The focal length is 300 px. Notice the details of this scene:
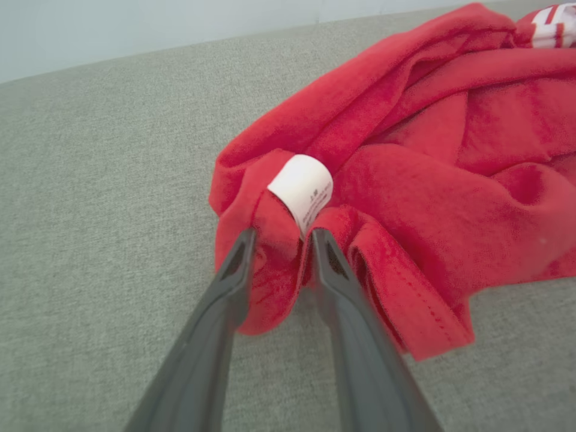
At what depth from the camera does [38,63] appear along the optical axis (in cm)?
37.1

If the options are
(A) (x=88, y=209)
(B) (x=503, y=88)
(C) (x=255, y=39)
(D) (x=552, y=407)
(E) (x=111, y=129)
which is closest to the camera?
(D) (x=552, y=407)

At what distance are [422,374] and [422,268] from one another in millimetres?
41

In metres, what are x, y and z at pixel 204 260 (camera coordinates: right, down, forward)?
(-0.038, 0.020, 0.133)

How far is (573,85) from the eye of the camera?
0.124m

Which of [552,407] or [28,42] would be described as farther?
[28,42]

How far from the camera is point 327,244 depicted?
0.293ft

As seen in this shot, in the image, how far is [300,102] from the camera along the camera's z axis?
11.1 cm

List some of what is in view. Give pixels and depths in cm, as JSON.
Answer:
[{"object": "tag", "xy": [304, 188], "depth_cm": 10.3}, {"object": "garment", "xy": [467, 179], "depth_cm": 9.7}]

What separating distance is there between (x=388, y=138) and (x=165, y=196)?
11.4 cm

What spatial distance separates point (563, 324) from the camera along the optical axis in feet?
0.373

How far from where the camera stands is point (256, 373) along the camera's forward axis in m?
0.111

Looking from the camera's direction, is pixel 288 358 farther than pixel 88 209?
No

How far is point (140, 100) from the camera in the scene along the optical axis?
0.205 metres

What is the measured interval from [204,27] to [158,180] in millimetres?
338

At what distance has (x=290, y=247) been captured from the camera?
0.320 feet

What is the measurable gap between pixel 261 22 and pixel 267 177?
40.4cm

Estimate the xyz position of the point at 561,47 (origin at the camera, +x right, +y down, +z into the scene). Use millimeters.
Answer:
(130, -80, 133)
